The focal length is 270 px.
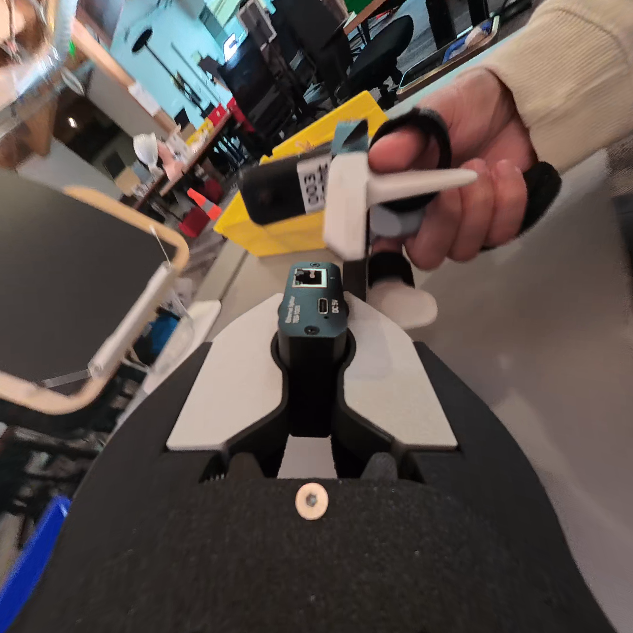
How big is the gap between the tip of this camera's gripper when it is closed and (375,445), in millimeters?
89

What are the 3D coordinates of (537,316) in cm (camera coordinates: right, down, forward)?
(16.5, 0.0, 19.9)

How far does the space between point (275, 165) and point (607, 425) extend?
0.27m

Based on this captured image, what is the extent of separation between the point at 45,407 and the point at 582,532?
22.53 inches

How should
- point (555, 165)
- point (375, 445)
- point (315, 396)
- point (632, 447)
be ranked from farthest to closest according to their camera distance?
point (555, 165)
point (632, 447)
point (315, 396)
point (375, 445)

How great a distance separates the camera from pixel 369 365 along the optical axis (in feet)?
0.28

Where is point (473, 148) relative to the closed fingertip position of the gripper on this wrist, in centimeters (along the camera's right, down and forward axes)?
(9.7, -9.2, 1.8)

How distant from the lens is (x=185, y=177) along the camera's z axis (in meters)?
2.61

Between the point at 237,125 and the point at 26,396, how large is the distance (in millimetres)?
3038

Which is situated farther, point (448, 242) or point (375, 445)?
point (448, 242)

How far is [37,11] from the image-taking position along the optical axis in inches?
146.80

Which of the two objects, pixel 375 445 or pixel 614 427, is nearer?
pixel 375 445

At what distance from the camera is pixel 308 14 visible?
1646 mm

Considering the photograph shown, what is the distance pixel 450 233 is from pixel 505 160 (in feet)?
0.15

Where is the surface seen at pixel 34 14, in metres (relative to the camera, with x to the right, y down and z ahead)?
(-3.974, -4.262, 3.746)

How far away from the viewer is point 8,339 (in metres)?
0.38

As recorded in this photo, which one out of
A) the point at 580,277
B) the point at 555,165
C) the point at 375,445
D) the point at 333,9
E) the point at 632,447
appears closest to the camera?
the point at 375,445

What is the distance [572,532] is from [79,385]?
0.55 meters

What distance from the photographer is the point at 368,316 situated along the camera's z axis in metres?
0.11

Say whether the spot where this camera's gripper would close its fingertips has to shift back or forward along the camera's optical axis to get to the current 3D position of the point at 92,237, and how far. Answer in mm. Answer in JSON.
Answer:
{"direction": "forward", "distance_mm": 308}

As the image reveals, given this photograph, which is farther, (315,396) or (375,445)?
(315,396)

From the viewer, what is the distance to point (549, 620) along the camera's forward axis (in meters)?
0.04

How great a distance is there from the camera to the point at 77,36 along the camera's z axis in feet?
13.03

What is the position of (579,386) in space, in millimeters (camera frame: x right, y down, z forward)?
(163, 43, 165)

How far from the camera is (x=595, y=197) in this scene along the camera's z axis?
0.710ft

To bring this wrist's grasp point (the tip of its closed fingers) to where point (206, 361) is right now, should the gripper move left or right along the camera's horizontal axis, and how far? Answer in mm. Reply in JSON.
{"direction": "left", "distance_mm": 34}

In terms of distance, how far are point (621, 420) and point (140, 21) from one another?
301.94 inches
